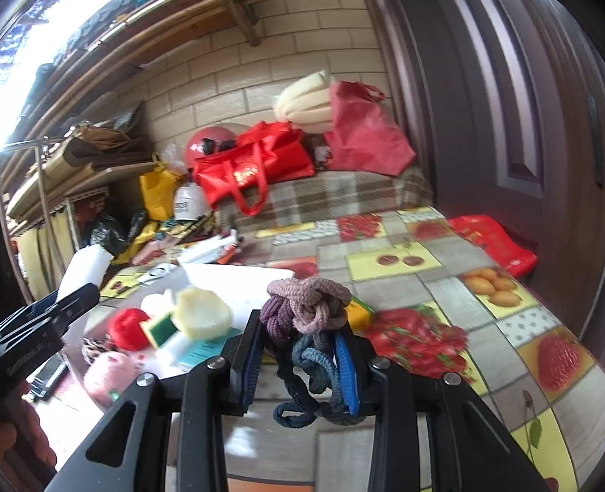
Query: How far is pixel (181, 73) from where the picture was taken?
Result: approximately 35.3in
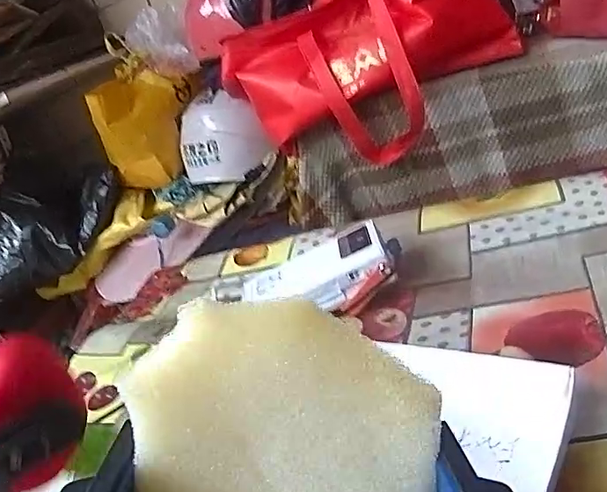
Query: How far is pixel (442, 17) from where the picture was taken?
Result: approximately 24.3in
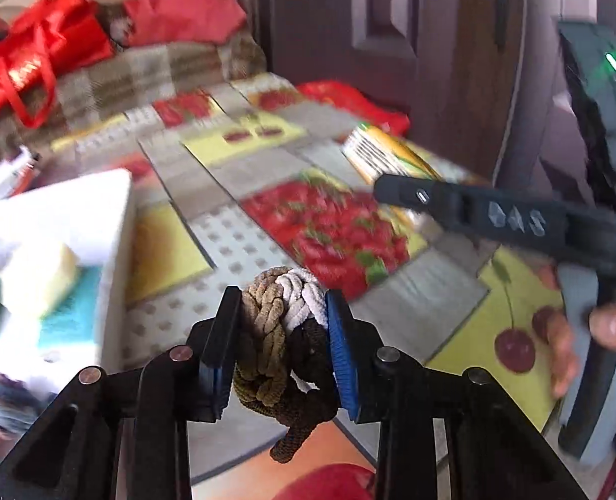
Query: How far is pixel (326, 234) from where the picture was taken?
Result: approximately 10.2in
